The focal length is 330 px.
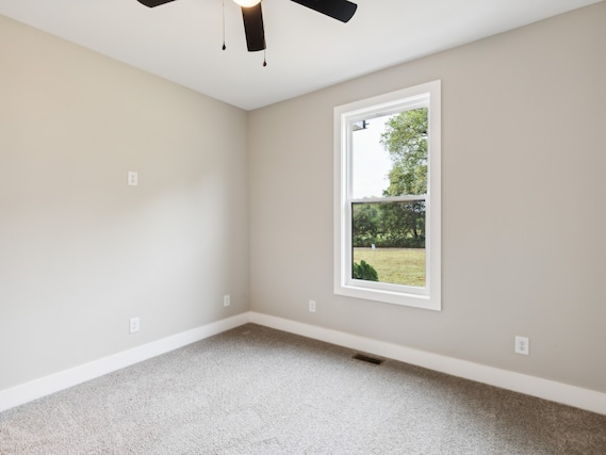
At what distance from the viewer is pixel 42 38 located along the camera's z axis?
2.30m

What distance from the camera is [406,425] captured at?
194 centimetres

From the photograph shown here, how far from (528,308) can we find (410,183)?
1.27 meters

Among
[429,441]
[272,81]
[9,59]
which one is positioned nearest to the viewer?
[429,441]

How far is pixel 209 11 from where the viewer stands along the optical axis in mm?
2089

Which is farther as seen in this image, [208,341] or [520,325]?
[208,341]

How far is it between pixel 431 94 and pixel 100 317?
3.16 m

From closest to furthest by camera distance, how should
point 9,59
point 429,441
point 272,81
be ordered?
1. point 429,441
2. point 9,59
3. point 272,81

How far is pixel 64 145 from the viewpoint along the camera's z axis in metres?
2.42

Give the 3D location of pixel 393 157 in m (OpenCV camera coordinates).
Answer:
(0.81, -0.63, 2.95)

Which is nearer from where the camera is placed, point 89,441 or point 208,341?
point 89,441

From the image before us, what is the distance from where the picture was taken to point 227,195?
145 inches

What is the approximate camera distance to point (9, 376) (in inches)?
85.0

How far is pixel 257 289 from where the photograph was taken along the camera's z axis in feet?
12.7

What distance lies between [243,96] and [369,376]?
2.91 m

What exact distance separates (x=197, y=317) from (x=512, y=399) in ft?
9.01

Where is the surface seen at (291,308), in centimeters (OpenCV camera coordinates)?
(-13, 88, 357)

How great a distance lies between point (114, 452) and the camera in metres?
1.73

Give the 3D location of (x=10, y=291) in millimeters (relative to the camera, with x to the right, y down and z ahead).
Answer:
(-1909, 417, 2167)

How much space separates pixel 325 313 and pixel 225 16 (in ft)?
8.59

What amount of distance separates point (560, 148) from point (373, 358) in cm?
210

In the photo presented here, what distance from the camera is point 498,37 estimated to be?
2.33 meters

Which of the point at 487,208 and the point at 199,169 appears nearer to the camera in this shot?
the point at 487,208
